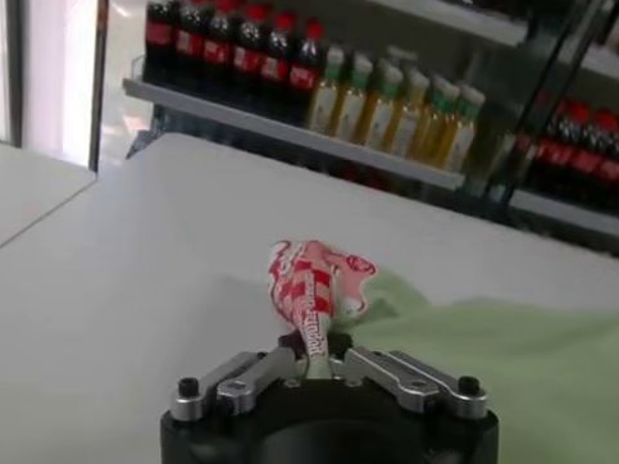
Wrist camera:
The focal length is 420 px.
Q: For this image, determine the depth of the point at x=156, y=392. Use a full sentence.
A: From the lens, the point at x=156, y=392 is about 8.3 in away.
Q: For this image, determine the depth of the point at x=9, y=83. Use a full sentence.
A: From the lens, the point at x=9, y=83 is about 64.5 in away.
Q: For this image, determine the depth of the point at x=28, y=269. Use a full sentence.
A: From the lens, the point at x=28, y=269 is about 10.1 in away.
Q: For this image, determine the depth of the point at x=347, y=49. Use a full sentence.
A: From the lens, the point at x=347, y=49 is about 51.1 in away.
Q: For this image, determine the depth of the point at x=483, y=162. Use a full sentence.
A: From the lens, the point at x=483, y=162 is about 42.0 in away.
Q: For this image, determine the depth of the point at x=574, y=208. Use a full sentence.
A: From the lens, the point at x=574, y=208 is about 45.2 in away.
